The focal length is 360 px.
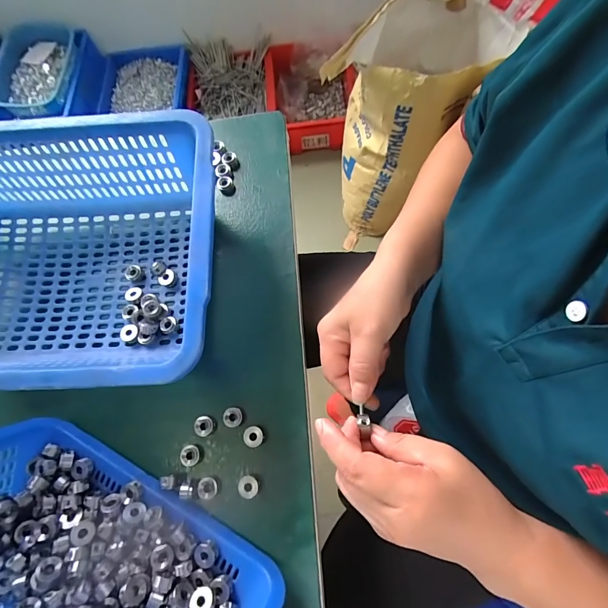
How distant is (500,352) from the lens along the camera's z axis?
23.9cm

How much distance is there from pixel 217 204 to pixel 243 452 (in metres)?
0.296

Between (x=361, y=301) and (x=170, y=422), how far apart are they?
245 mm

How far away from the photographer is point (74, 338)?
1.382 feet

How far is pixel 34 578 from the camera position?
306 millimetres

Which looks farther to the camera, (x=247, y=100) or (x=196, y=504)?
(x=247, y=100)

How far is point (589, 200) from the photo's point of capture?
19.0 cm

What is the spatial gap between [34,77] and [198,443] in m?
1.694

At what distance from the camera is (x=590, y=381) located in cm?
18.9

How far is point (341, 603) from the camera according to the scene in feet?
1.579

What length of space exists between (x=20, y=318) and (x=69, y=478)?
0.204m

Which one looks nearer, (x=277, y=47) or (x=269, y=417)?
(x=269, y=417)

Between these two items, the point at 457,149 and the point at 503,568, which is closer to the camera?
the point at 503,568

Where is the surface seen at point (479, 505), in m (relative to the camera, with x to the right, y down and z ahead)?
(0.113, 0.129, 0.231)

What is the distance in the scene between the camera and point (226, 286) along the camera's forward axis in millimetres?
423

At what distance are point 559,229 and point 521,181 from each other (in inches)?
1.98

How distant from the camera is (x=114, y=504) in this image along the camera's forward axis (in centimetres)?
34.2

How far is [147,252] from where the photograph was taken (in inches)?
17.67

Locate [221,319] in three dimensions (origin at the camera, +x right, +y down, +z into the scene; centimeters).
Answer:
(-9.6, 1.8, 41.8)

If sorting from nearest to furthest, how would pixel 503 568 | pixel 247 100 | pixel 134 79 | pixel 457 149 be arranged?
pixel 503 568, pixel 457 149, pixel 247 100, pixel 134 79

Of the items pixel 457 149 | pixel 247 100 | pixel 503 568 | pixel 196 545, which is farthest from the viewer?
pixel 247 100

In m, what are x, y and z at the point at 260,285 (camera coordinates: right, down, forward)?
(-0.052, -0.021, 0.424)

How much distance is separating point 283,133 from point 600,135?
1.233 feet
